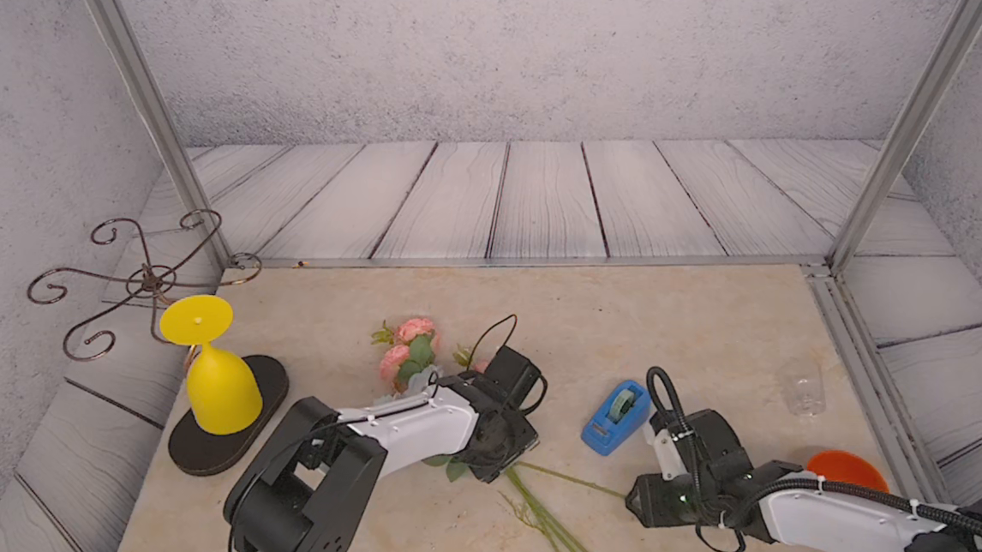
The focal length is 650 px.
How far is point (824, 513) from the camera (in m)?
0.572
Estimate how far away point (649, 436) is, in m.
0.875
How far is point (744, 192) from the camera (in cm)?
116.5
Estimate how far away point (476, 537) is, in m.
0.894
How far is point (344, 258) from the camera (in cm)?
127.5
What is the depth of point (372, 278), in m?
1.224
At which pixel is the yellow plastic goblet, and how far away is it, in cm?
(221, 392), 77.0 cm
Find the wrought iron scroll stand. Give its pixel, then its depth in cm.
(152, 280), 77.4 cm
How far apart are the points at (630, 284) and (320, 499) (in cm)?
83.1
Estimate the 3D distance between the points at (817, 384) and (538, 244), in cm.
54.1
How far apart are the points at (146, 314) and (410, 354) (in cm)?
39.9
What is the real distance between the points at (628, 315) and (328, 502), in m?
0.760
